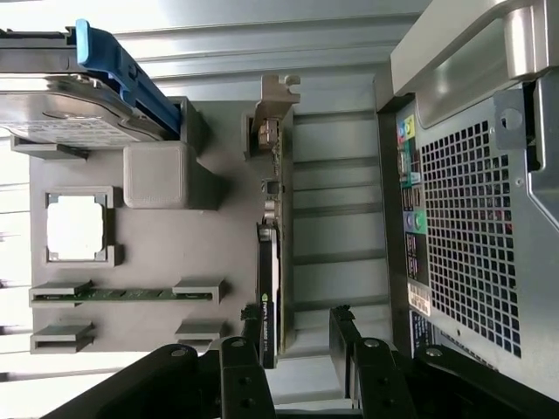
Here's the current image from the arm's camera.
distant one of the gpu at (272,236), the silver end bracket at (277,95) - the gpu
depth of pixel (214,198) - 10.2 inches
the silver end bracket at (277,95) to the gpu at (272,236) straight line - 3.3 inches
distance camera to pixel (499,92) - 5.4 inches
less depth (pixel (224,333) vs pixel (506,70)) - pixel (506,70)
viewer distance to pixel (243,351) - 4.0 inches
